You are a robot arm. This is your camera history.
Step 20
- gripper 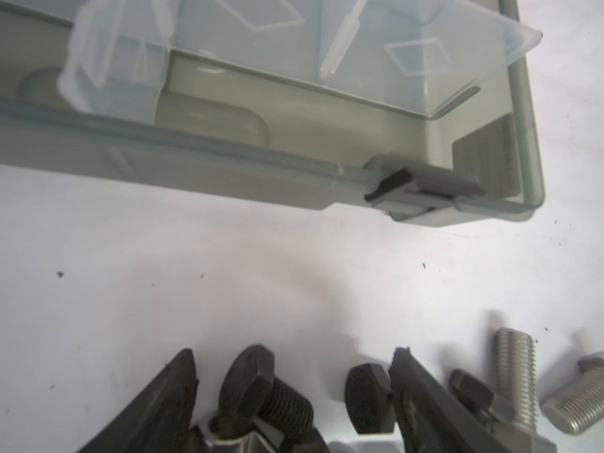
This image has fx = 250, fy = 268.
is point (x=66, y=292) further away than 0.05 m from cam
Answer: yes
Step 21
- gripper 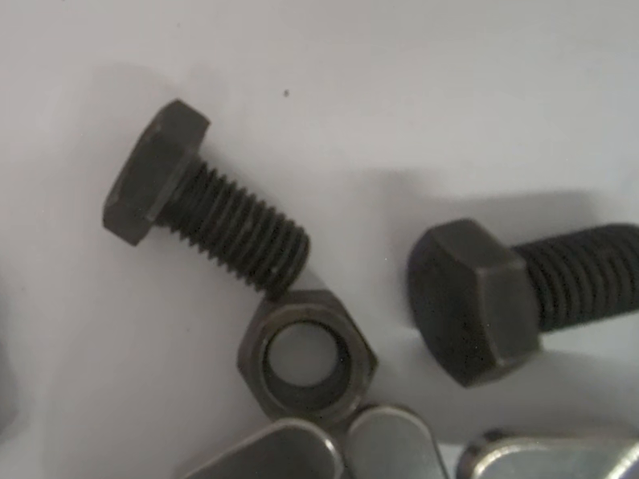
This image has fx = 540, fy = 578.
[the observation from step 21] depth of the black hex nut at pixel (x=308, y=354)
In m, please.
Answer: 0.10 m
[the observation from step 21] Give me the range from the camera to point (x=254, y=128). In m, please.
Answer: 0.10 m
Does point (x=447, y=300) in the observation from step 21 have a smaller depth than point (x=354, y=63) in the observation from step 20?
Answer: yes
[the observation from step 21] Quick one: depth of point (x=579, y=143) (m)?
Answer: 0.11 m
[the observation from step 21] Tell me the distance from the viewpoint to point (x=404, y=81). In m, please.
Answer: 0.11 m
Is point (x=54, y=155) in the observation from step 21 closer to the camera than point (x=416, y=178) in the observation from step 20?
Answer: no
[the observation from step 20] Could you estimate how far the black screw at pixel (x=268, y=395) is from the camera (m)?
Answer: 0.09 m
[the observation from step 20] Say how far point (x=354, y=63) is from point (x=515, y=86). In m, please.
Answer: 0.07 m
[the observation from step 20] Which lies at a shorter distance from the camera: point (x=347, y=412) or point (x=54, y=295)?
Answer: point (x=54, y=295)
